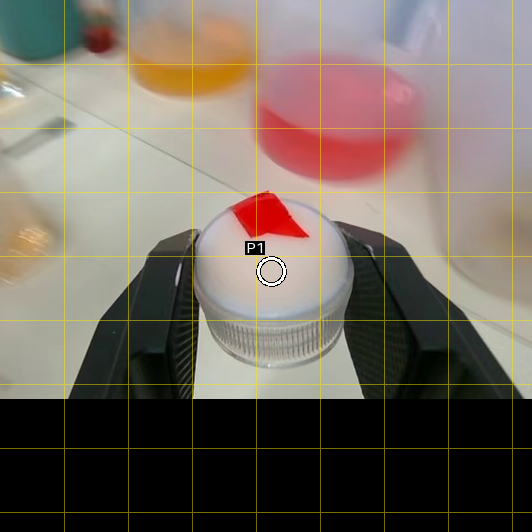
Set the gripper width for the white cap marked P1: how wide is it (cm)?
3.3 centimeters
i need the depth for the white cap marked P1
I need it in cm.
7.6 centimeters
